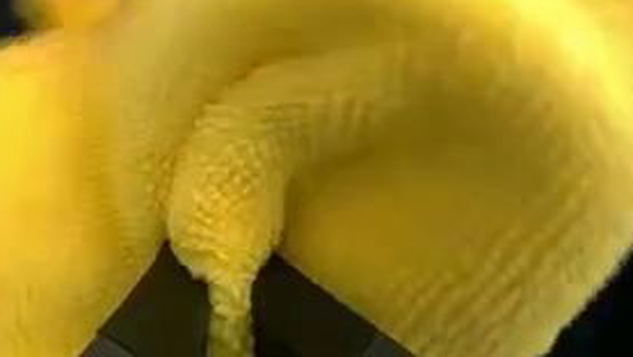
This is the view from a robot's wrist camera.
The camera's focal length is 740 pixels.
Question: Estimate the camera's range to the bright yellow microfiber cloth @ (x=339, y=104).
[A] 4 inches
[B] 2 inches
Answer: [A]

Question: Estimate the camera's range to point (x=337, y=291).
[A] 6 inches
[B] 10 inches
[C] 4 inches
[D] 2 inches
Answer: [C]

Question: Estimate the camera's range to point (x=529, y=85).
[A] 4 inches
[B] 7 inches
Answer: [A]

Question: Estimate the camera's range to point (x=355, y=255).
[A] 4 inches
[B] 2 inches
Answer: [A]

